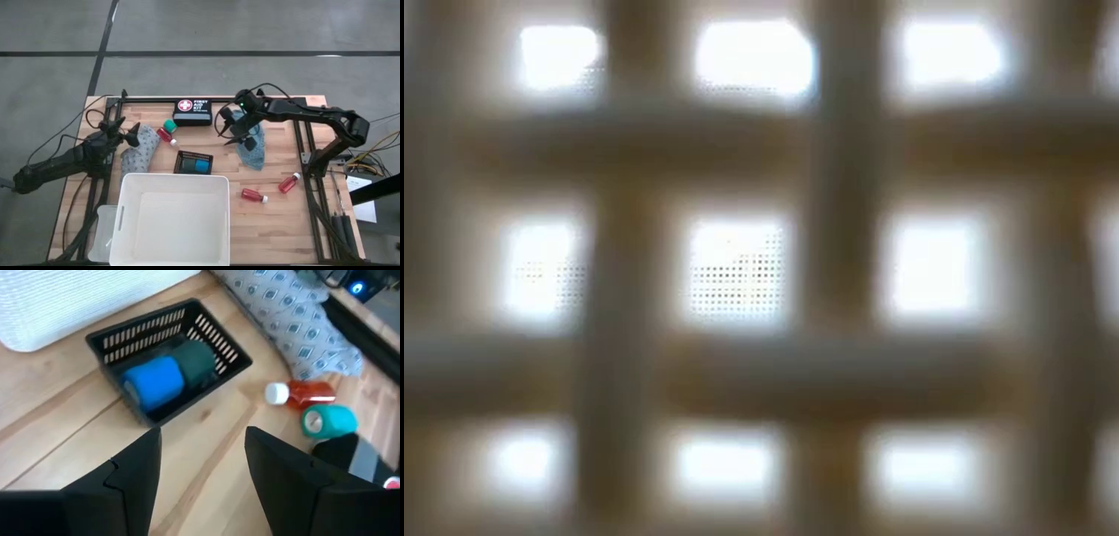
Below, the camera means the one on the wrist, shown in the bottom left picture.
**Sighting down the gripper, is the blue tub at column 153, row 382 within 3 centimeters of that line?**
No

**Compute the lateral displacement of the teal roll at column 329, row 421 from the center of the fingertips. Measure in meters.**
My estimate is 0.170 meters right.

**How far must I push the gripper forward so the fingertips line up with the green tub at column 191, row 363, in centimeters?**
Close to 17.1 centimeters.

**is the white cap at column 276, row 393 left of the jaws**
No

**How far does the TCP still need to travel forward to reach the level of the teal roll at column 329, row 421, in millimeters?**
Estimated 181 millimeters.

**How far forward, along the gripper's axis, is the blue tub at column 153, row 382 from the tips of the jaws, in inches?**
Approximately 5.4 inches.

